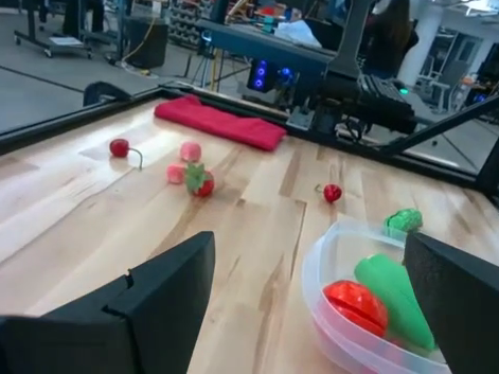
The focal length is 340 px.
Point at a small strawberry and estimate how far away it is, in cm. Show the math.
Location: (198, 177)
Edges: (199, 164), (199, 196)
Size in pixels = 196 - 164 = 32 px
Physical size ≈ 4.2 cm
Depth = focal length × physical size / size in pixels = 340 × 4.2 / 32 = 44.6 cm
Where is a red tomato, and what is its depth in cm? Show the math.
Location: (354, 301)
Edges: (331, 284), (386, 325)
Size in pixels = √((386 - 331)² + (325 - 284)²) = 69 px
Physical size ≈ 5.1 cm
Depth = focal length × physical size / size in pixels = 340 × 5.1 / 69 = 25.1 cm
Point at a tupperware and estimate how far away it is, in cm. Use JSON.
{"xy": [363, 353], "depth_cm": 24.2}
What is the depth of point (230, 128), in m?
0.699
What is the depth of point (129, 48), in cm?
412.6
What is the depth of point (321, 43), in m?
1.351
